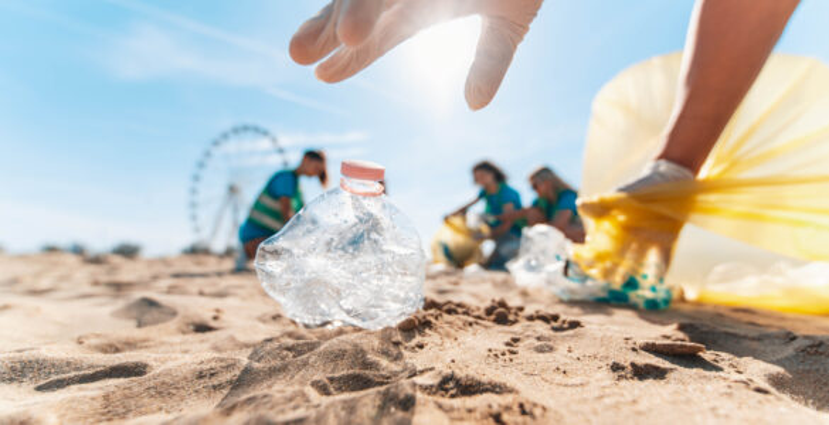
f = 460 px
What is the distance between the camera and the dark pebble in sand near (672,347) (metres)?
=> Estimated at 0.266 m.
Identify the one closer to the camera: the crushed plastic bottle near (346,257) or the white latex glove near (658,176).
=> The crushed plastic bottle sits closer.
What's the 3D distance the crushed plastic bottle near (346,257) to the white latex glove near (658,176) (metres)?
=> 0.287 m or so.
Please compare the spot at pixel (743,34) and the spot at pixel (631,286) and say which is nearer to the camera.
=> The spot at pixel (743,34) is closer to the camera.
From the camera, how far is the spot at pixel (306,285) (metres)?
=> Looks like 0.341 m.
So how far away from us is the spot at pixel (784,227) in this picture (metres)?
=> It's 0.426 m away.
Measure the straight-line distance from the spot at pixel (306,285) to the dark pebble in sand near (672,347). I need it in metres.
=> Roughly 0.242 m.
